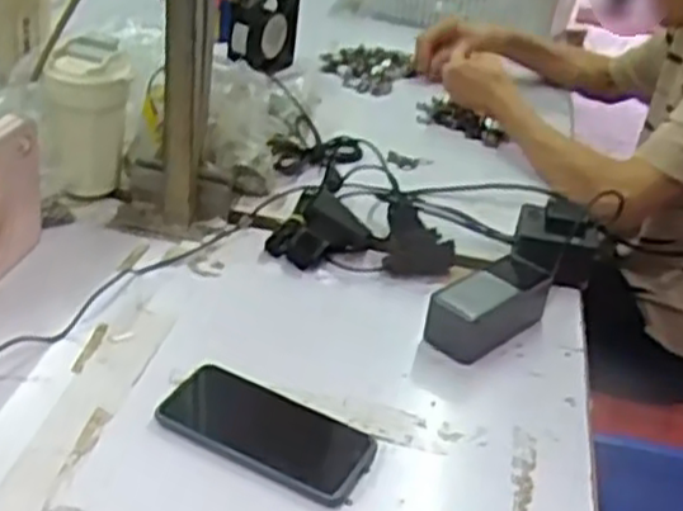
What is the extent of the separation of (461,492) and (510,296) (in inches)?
8.27

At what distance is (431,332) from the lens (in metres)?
0.81

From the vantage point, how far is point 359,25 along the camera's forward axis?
160.8 cm

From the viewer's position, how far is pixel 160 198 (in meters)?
0.95

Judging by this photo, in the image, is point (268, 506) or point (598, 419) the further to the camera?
point (598, 419)

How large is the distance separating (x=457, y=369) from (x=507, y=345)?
2.15 inches

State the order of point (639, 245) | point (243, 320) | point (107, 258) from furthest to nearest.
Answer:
point (639, 245) → point (107, 258) → point (243, 320)

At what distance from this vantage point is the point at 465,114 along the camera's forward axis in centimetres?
120.1

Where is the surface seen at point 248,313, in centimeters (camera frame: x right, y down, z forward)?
(-8.4, 5.3, 81.2)

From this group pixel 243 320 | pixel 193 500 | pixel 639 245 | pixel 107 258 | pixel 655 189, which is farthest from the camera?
pixel 639 245

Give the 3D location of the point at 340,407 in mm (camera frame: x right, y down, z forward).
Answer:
(-1, 121, 711)

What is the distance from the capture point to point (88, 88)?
88.4cm

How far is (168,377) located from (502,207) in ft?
1.53

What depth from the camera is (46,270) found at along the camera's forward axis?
90.1 cm

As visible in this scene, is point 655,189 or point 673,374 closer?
point 655,189

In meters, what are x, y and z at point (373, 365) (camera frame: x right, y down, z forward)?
(0.028, 0.097, 0.788)

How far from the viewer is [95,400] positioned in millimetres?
698

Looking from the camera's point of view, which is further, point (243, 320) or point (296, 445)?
point (243, 320)

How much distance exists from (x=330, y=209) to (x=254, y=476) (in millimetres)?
361

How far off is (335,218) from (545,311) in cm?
23.0

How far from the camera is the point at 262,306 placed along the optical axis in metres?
0.82

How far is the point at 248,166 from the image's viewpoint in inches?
38.34

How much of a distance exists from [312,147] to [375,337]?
334 mm
